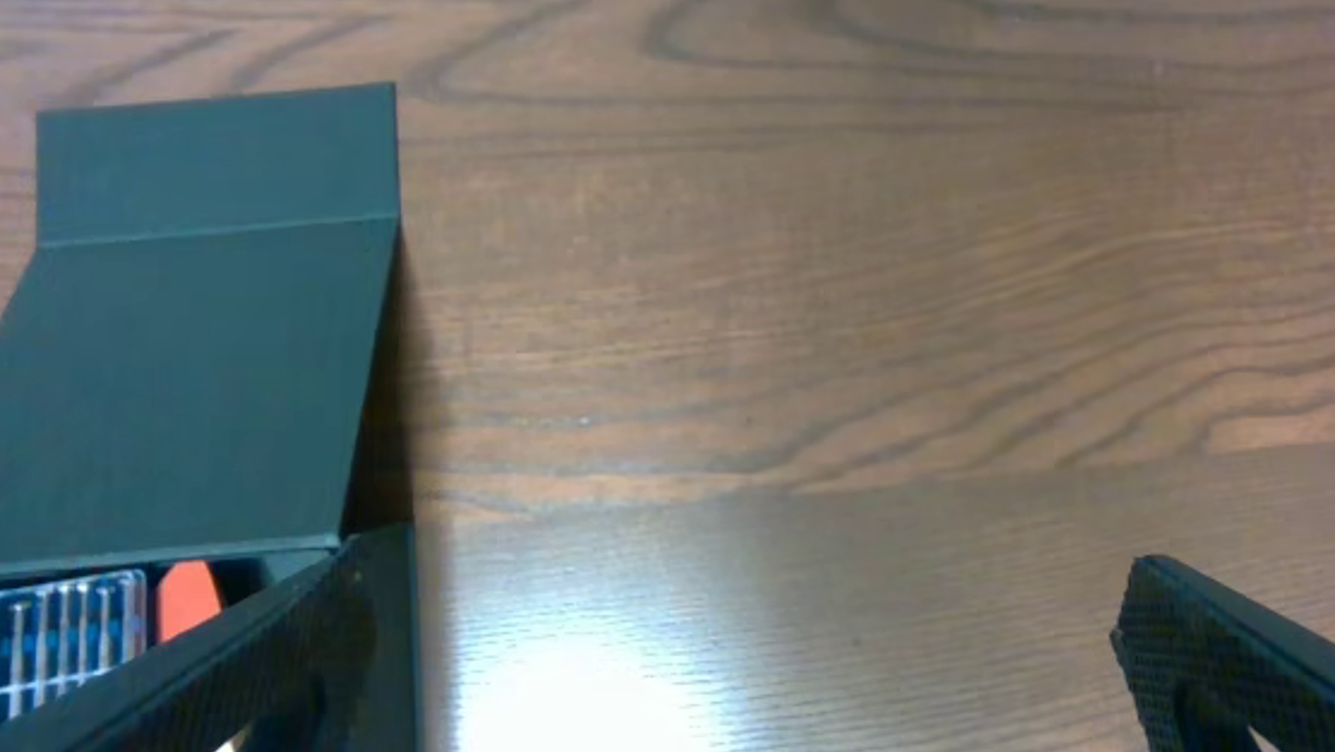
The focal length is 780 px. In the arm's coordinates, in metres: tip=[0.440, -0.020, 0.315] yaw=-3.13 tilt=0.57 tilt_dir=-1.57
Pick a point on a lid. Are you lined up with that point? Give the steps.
Lid: at (178, 354)
Going straight down, the gripper lands at: (738, 485)
Gap right in the picture ≈ -0.281 m
Gap up in the picture ≈ 0.062 m
Picture right, in the arm's axes = (cos(yaw), sin(yaw)) = (cos(-3.13), sin(-3.13)) = (-1.000, -0.012)
Picture up, in the arm's axes = (-sin(yaw), cos(yaw)) = (0.012, -1.000)
Move = gap right × picture right + gap up × picture up = -0.281 × (-1.000, -0.012) + 0.062 × (0.012, -1.000) = (0.282, -0.059) m
Target = tip + move = (0.440, -0.020) + (0.282, -0.059) = (0.722, -0.079) m
Length of the move = √(0.282² + (-0.059)²) = 0.288 m
Lined up (within 0.02 m)? 0.288 ≥ 0.02, so no
